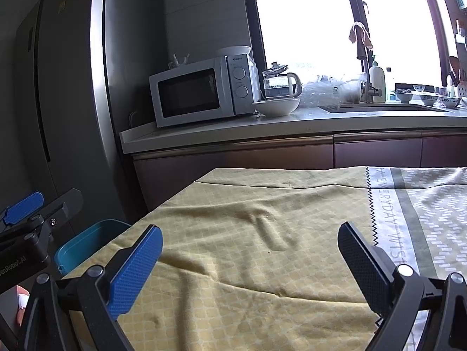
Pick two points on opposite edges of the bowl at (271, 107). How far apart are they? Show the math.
Physical size: about 15.7 cm
Edges: (256, 109), (298, 105)
Apparent size = sqrt((298 - 256)^2 + (109 - 105)^2) = 42 px
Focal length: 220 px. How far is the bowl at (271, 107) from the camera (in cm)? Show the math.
Distance = focal length * physical size / apparent size = 220 * 15.7 / 42 = 82.2 cm
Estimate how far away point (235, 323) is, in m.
0.154
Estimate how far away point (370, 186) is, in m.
0.342
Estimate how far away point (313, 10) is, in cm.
103.2
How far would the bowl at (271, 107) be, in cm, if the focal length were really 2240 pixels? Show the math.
Distance = focal length * physical size / apparent size = 2240 * 15.7 / 42 = 837.3 cm
